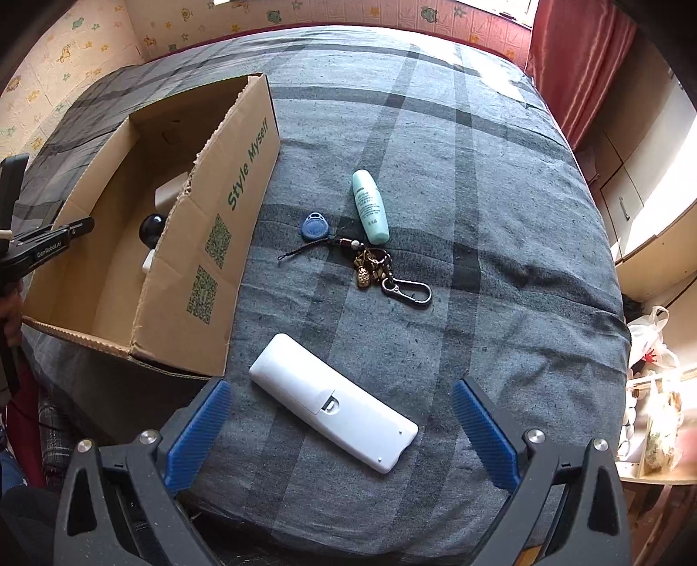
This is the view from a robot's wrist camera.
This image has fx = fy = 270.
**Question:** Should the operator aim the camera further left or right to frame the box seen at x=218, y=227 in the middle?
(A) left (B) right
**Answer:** (A) left

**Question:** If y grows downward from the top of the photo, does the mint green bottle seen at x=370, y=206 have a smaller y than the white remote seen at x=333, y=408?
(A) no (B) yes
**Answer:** (B) yes

